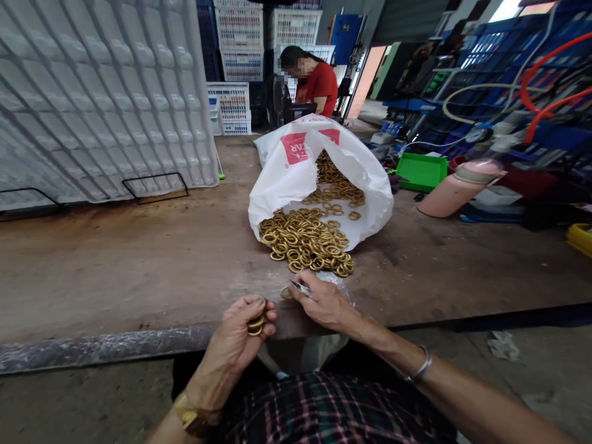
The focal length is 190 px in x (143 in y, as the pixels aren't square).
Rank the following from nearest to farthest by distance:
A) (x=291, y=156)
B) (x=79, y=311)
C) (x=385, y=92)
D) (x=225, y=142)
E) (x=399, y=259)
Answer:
1. (x=79, y=311)
2. (x=399, y=259)
3. (x=291, y=156)
4. (x=385, y=92)
5. (x=225, y=142)

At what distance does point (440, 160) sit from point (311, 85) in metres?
1.24

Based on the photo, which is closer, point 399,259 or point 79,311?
point 79,311

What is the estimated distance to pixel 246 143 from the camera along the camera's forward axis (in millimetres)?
945

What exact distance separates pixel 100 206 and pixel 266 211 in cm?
50.7

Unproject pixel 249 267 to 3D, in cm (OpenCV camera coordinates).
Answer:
(-9.8, 12.4, 38.6)

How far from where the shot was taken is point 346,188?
0.64m

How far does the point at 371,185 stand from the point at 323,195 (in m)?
0.23

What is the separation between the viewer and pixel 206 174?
565 mm

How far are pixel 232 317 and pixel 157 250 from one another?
0.905 ft

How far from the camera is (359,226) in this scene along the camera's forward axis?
1.738 feet

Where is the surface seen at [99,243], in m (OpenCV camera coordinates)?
(-0.455, 0.068, 0.376)

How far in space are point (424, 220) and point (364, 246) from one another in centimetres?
22.8

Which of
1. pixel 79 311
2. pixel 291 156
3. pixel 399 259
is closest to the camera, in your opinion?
pixel 79 311

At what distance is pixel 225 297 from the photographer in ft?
1.08

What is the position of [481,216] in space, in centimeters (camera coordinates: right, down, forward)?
(49.2, -2.0, 60.8)

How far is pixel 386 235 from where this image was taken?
0.52 m

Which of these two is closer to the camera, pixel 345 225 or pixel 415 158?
pixel 345 225

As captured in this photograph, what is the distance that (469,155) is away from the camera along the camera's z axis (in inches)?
23.48

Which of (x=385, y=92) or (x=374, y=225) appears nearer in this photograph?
(x=374, y=225)

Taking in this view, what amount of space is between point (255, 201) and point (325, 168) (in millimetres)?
363

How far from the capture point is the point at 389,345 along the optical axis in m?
0.25

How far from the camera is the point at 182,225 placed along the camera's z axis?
0.46 m
